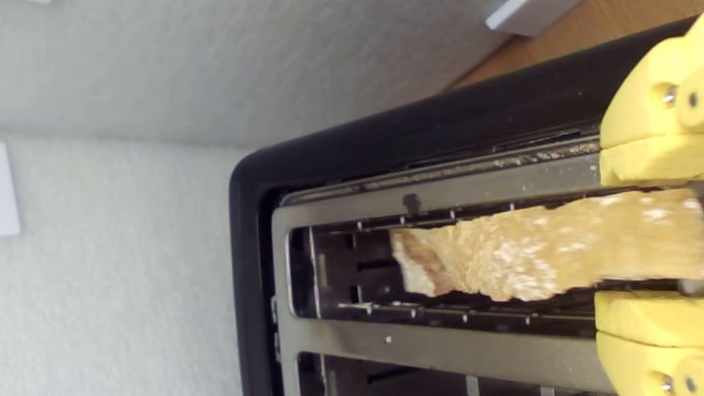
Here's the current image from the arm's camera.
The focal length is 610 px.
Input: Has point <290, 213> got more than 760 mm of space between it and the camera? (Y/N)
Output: N
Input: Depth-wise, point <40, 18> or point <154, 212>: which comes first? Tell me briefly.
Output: Of point <40, 18> and point <154, 212>, the lower depth value goes to point <40, 18>.
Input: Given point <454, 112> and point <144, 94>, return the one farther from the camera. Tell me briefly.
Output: Of point <454, 112> and point <144, 94>, the camera is farther from point <144, 94>.
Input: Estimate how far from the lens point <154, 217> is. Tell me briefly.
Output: Relative to the camera, point <154, 217> sits at a depth of 493 mm.
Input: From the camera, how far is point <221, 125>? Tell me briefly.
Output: Point <221, 125> sits 541 mm from the camera.
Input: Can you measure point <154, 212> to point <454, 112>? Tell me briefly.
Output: The distance separating point <154, 212> and point <454, 112> is roughly 298 mm.
